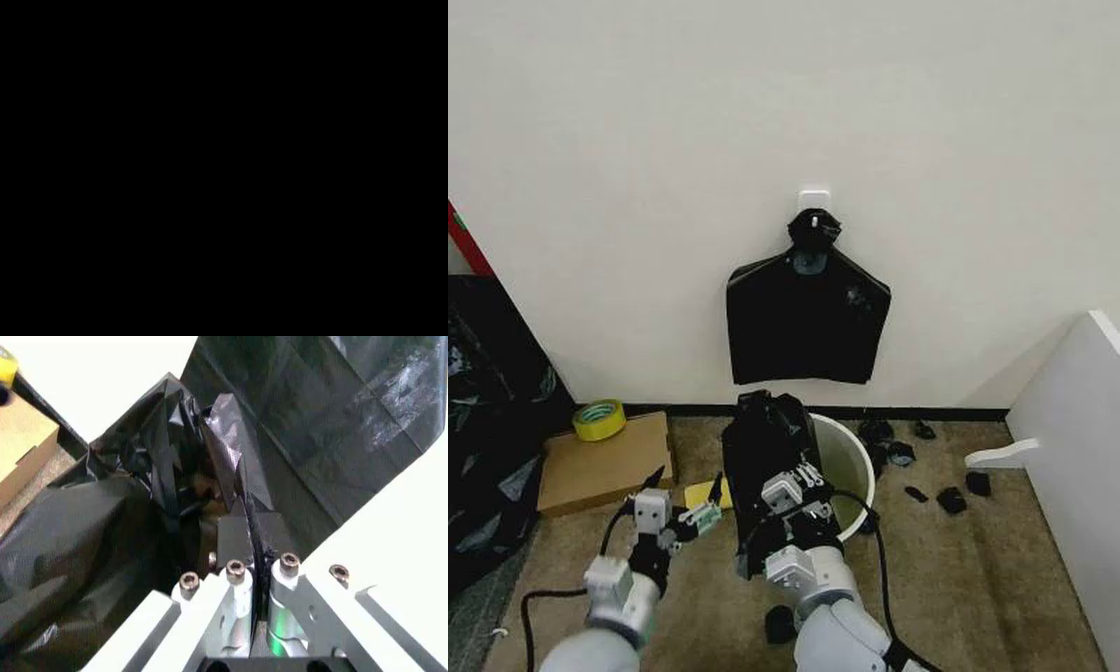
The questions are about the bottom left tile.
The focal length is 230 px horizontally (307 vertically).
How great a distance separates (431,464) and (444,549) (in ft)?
0.39

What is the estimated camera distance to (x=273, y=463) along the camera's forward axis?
0.36 metres

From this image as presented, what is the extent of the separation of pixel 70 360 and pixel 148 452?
17.22 inches

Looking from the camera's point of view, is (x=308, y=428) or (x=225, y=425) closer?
(x=225, y=425)

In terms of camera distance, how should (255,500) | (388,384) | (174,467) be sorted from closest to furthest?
(255,500) → (174,467) → (388,384)

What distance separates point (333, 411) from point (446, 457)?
0.601 feet

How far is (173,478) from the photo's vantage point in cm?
14.7

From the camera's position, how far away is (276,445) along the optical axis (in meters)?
0.35

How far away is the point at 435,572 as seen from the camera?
0.40 metres

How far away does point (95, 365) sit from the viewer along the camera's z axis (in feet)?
1.44

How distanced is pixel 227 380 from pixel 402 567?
395mm

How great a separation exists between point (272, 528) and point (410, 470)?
38.9cm

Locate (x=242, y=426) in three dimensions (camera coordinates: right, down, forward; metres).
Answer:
(0.011, -0.030, 0.117)

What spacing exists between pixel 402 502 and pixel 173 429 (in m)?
0.40

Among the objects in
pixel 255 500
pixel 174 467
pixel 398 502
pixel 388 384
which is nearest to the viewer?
pixel 255 500

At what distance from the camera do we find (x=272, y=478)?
37.2 centimetres

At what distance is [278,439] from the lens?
34.8 cm

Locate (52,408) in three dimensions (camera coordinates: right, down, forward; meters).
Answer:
(-0.376, -0.161, 0.501)

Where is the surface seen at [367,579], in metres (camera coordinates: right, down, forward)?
(0.282, 0.107, 0.433)

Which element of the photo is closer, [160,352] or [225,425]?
[225,425]

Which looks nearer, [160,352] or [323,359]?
[323,359]

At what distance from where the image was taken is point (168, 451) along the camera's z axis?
0.14m

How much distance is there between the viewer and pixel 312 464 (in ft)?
1.14
